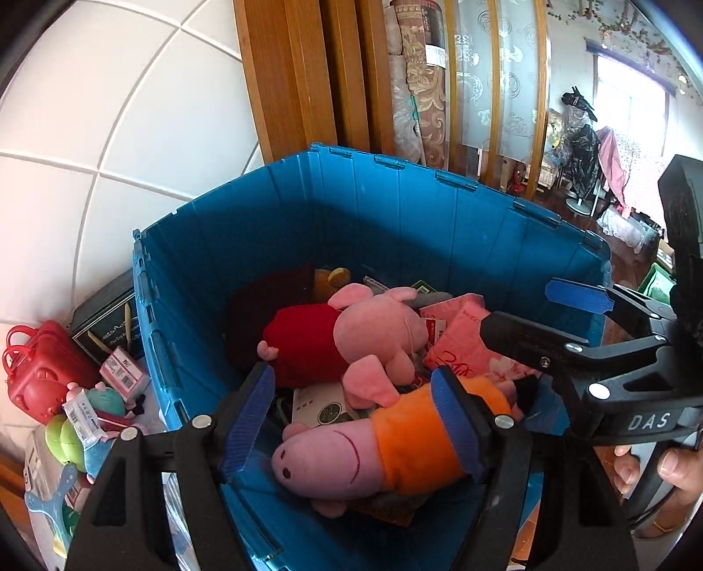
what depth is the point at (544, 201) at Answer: About 2352 mm.
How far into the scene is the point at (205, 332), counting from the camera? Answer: About 364 mm.
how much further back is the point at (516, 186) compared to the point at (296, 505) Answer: About 2289 mm.
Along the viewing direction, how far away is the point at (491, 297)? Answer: About 359 mm.
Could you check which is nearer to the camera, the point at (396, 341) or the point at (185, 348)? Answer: The point at (185, 348).
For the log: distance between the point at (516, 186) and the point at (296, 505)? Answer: About 3284 mm.
